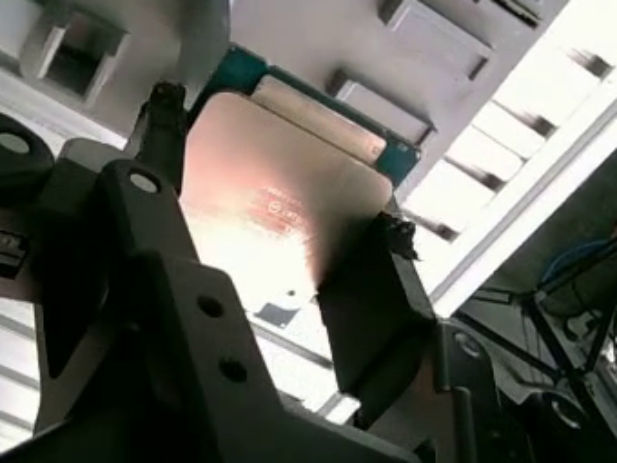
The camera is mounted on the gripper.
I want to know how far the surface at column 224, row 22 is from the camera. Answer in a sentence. The distance from the camera to the surface at column 224, row 22 is 293 millimetres.
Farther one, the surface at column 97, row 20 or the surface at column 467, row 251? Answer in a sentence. Comparing how far the surface at column 97, row 20 and the surface at column 467, row 251 are from the camera, the farther is the surface at column 467, row 251.
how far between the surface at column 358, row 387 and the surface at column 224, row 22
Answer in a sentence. From the surface at column 358, row 387 to the surface at column 224, row 22 it is 199 millimetres.
